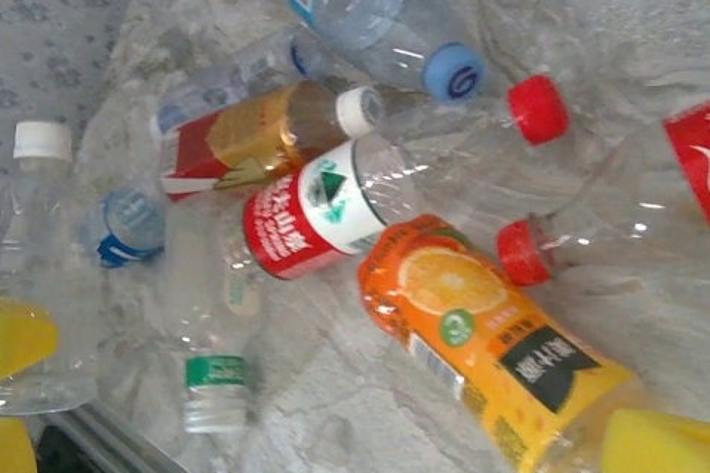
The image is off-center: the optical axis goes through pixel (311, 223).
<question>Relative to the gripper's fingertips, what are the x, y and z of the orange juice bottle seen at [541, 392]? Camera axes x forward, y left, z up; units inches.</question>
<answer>(4.9, -3.4, -1.1)</answer>
